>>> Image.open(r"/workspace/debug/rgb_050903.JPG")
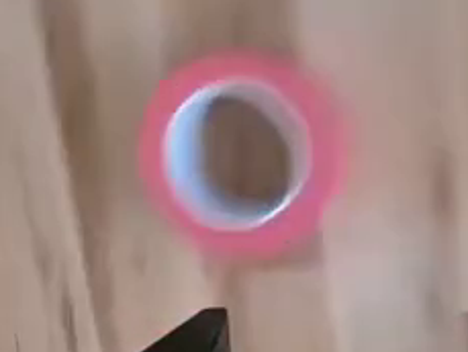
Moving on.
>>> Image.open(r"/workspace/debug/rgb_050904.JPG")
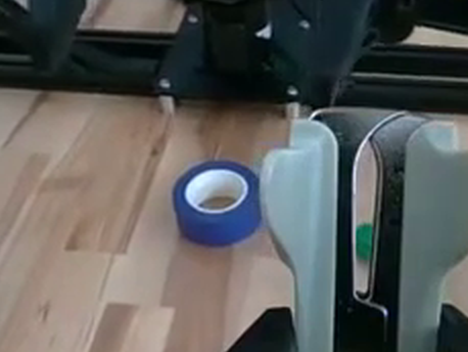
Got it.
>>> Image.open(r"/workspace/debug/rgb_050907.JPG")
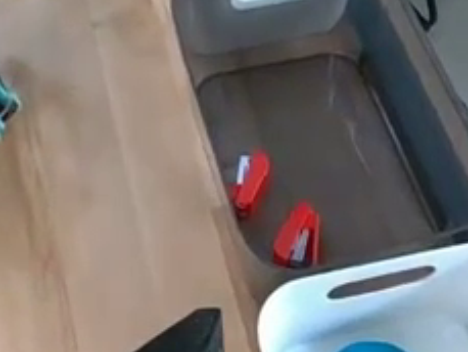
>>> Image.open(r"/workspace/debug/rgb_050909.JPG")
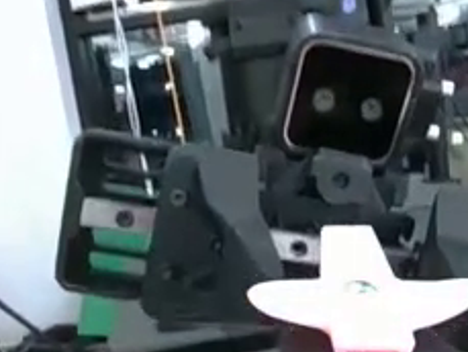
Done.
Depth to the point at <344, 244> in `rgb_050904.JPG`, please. Around 9.3 centimetres.
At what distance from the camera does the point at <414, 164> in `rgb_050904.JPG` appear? Around 9.1 centimetres.
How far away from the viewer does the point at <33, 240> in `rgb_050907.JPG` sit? Around 39.6 centimetres.
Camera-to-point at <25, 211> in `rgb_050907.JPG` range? Around 40.6 centimetres.
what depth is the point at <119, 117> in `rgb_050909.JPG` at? Around 408.3 centimetres.
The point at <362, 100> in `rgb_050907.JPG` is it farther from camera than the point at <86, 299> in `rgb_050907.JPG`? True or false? True.
